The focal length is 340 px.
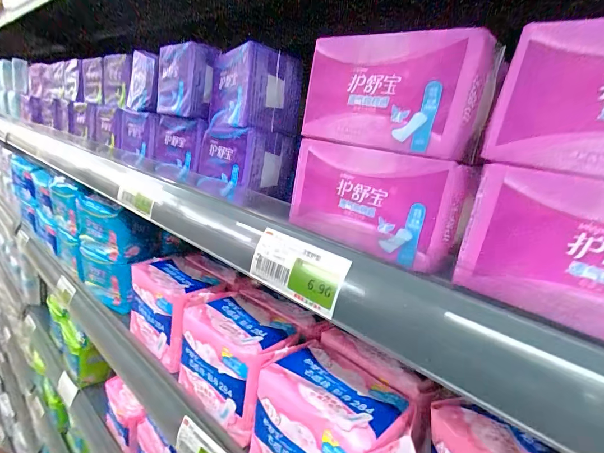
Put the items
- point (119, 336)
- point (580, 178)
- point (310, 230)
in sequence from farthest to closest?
1. point (119, 336)
2. point (310, 230)
3. point (580, 178)

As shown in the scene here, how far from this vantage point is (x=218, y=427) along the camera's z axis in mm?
360

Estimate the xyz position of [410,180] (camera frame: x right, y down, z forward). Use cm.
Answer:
(6.3, -2.6, 19.7)

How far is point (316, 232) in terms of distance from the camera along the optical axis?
0.821 feet

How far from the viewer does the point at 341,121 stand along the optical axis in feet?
0.741

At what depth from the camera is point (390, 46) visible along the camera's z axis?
0.655ft

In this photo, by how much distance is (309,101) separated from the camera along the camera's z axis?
0.240 metres

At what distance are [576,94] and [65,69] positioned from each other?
0.718 m

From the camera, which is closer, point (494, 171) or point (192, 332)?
point (494, 171)

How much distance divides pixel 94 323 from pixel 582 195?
0.636 meters

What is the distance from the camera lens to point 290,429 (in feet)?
0.952

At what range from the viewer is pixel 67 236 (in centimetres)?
61.3

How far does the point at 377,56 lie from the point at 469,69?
58 mm

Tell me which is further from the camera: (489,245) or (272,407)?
(272,407)

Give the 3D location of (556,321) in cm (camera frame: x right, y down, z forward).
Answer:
(11.7, 4.4, 15.8)

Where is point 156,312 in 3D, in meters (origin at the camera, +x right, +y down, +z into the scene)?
(-0.186, 0.110, 0.440)

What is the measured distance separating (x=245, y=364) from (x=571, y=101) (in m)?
0.314

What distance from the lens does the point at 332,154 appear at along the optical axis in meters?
0.235

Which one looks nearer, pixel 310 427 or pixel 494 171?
pixel 494 171

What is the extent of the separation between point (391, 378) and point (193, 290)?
0.260 metres

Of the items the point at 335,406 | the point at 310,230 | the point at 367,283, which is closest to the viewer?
the point at 367,283

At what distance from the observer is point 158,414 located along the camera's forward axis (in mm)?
419

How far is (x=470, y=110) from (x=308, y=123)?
0.107 meters
